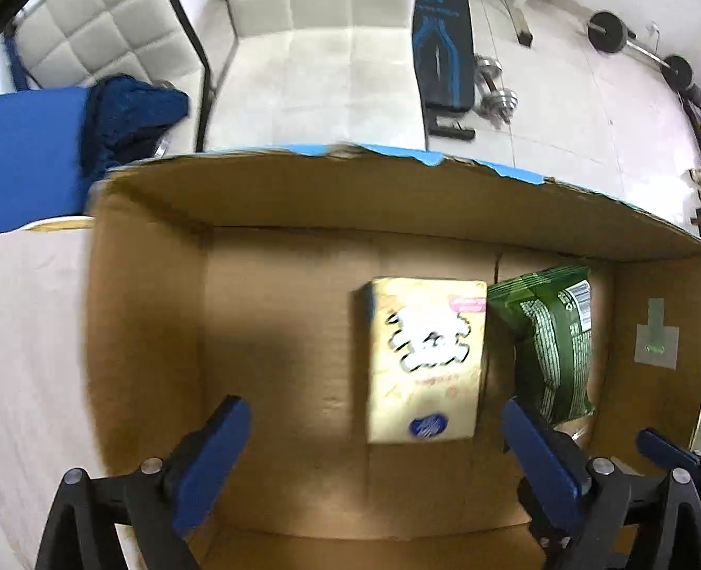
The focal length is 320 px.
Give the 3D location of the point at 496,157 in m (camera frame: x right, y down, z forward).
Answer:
(0.476, -0.433, 0.934)

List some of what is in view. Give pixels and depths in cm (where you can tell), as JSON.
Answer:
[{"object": "green snack bag", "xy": [551, 340], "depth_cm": 15.2}, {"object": "pale yellow tissue pack", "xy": [427, 361], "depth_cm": 15.7}, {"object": "open cardboard box", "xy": [153, 274], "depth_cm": 14.4}, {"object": "blue mat", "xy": [11, 159]}, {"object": "light wooden table", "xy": [11, 342]}]

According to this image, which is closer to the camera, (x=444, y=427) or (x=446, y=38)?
(x=444, y=427)

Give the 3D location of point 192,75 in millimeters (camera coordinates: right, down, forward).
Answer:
(-357, -467, 539)

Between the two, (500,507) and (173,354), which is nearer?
(173,354)

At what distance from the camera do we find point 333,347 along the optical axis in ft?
0.65

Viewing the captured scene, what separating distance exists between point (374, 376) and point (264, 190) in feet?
0.34

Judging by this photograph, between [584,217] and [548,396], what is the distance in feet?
0.34

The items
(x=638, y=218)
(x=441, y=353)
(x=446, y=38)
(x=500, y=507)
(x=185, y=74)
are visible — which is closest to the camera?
(x=638, y=218)

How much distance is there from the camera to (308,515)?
194 millimetres

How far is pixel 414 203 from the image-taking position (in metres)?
0.14

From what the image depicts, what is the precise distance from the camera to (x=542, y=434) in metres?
0.07

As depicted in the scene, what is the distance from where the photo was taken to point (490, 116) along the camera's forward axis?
94.3 centimetres

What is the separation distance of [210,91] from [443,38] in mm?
774

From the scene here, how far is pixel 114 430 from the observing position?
0.351 feet

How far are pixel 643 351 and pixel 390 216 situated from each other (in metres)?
0.21

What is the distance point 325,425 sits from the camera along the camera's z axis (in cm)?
19.8

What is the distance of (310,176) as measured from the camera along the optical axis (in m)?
0.11
